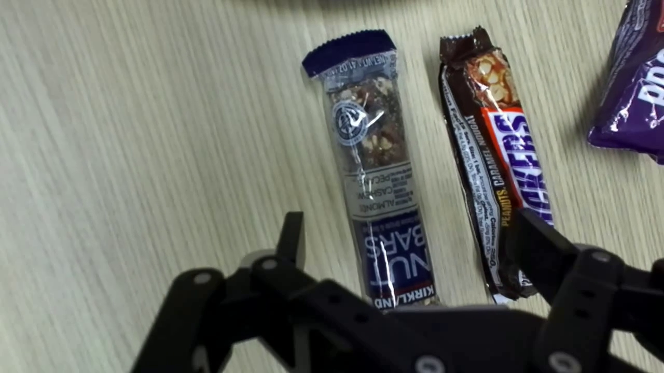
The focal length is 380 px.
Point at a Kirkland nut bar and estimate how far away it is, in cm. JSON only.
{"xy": [381, 187], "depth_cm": 17.6}
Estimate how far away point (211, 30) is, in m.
0.182
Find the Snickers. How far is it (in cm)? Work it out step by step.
Location: (498, 171)
Edges: (459, 172), (536, 153)
Span in pixels = √((536 − 459)² + (172 − 153)²) = 79 px
True span ≈ 3.7 cm
Depth = focal length × true span / span in pixels = 380 × 3.7 / 79 = 17.8 cm
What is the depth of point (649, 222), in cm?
21.4
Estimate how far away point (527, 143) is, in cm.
17.2
